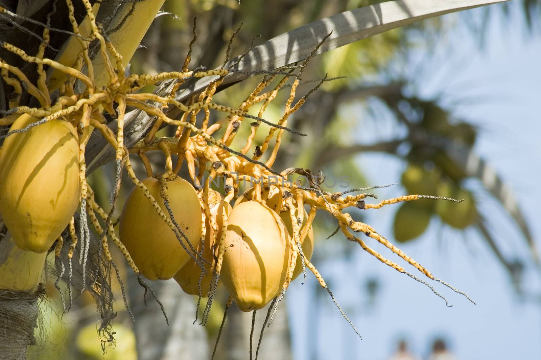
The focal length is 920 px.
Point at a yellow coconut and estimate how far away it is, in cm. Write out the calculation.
Pixel: (254, 255)
Opposite edges: (251, 310), (256, 202)
Size in pixels = √((256 - 251)² + (310 - 202)²) = 108 px
Real size ≈ 22.0 cm
Depth = focal length × real size / size in pixels = 920 × 22.0 / 108 = 187.4 cm
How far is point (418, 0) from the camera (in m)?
2.068
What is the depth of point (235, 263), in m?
1.872
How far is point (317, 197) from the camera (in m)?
1.982
